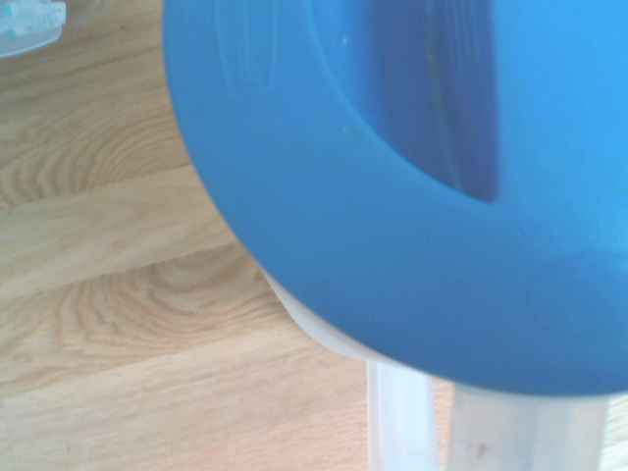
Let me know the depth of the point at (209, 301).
0.329 m
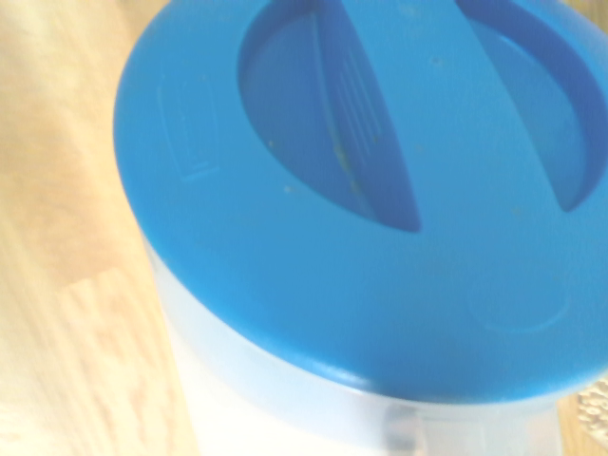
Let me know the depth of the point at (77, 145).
0.351 m
